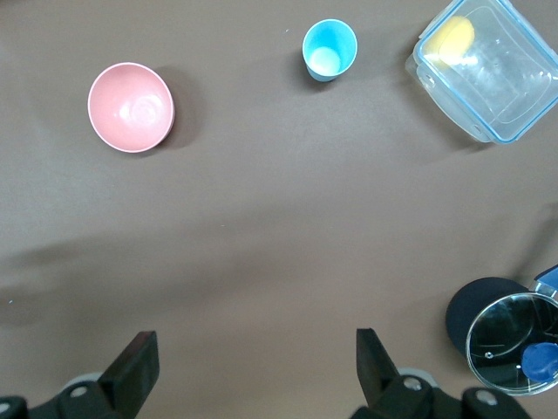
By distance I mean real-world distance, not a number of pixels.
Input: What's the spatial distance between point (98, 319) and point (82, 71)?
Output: Best guess: 44.9 cm.
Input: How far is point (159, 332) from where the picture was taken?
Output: It's roughly 63.3 cm from the lens.
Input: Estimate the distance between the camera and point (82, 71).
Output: 56.6 cm, roughly.
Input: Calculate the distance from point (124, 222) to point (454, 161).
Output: They're about 58.4 cm apart.
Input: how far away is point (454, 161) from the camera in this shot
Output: Point (454, 161) sits about 56.4 cm away.
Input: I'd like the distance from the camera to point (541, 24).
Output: It's roughly 52.7 cm from the lens.
